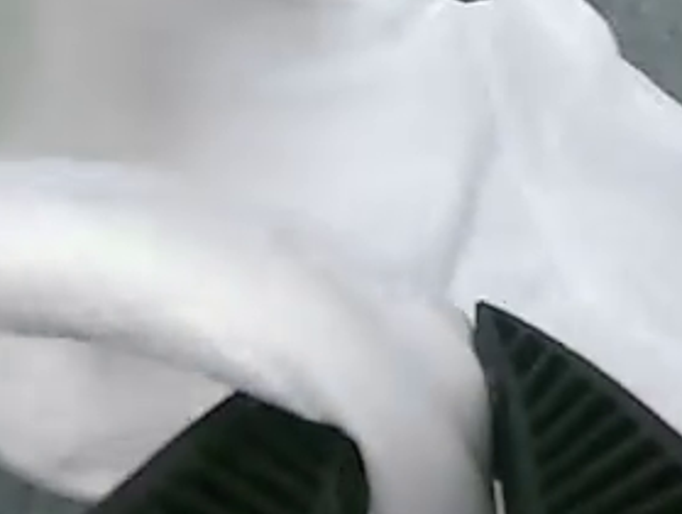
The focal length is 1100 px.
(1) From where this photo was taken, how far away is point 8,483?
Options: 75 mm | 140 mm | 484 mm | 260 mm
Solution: 260 mm
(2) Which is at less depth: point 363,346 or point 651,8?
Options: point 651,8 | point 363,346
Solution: point 363,346
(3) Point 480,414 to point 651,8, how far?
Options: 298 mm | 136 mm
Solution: 298 mm
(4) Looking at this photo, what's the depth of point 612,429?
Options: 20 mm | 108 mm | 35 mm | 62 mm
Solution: 108 mm
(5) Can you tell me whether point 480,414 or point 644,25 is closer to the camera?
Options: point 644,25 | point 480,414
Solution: point 480,414
